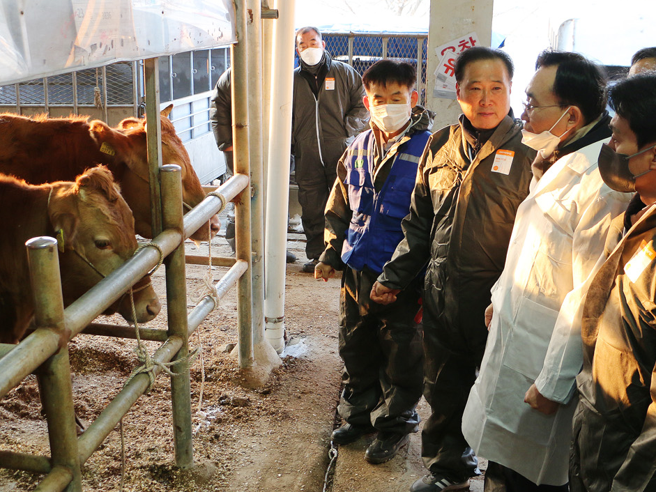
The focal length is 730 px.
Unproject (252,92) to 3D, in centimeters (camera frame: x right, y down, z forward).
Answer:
(-43, -88, 418)

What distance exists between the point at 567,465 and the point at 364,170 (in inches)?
70.1

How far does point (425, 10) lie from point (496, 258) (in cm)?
2251

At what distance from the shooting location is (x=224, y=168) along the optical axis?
10987mm

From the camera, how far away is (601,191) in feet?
7.51

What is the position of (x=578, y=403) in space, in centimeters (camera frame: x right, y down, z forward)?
(76, 48, 222)

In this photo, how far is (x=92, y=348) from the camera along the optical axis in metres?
4.65

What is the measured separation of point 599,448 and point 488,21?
8.40 feet

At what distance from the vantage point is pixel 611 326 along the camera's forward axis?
203cm

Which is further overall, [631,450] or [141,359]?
[141,359]

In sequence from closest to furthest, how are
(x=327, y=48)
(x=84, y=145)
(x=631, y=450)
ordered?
1. (x=631, y=450)
2. (x=84, y=145)
3. (x=327, y=48)

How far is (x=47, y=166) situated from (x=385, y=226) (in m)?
1.78

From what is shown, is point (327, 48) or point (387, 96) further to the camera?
point (327, 48)

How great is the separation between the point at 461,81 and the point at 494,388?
1.25m

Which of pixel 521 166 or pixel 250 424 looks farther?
pixel 250 424

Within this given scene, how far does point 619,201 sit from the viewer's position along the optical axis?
2262mm

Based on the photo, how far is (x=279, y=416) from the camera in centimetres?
409

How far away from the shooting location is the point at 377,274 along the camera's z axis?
363 centimetres

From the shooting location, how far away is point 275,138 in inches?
178

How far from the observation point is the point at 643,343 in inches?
75.9

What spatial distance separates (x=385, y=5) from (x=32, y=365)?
2411 cm

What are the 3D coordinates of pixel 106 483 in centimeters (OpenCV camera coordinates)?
(-100, 107, 326)

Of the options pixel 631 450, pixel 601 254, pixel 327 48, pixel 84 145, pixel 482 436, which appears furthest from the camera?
pixel 327 48
